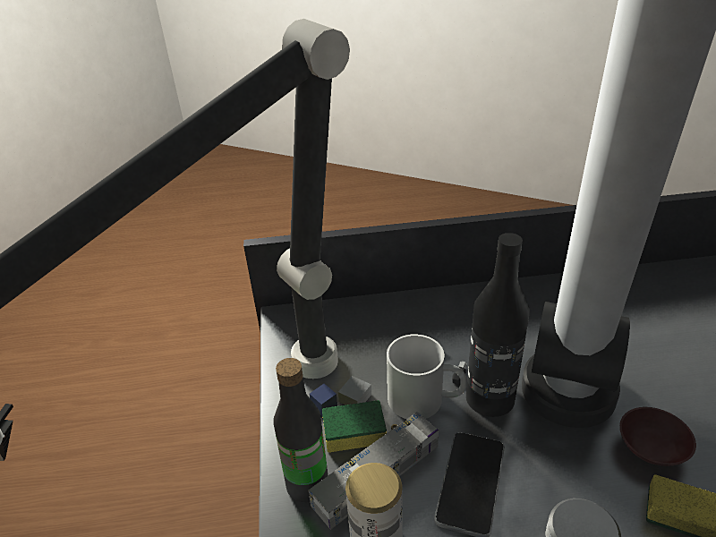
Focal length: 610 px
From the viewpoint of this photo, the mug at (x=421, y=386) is 0.884 meters away.
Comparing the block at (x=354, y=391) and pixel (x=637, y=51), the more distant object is the block at (x=354, y=391).
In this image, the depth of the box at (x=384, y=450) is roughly 0.840 meters.
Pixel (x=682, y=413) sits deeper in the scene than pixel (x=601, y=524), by 0.172 meters.
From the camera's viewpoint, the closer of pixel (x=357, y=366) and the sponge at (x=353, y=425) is the sponge at (x=353, y=425).
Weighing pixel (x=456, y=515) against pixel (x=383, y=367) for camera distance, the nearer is pixel (x=456, y=515).
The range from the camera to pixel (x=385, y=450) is 0.840 meters.
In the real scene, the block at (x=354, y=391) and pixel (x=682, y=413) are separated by 0.496 meters, point to point.
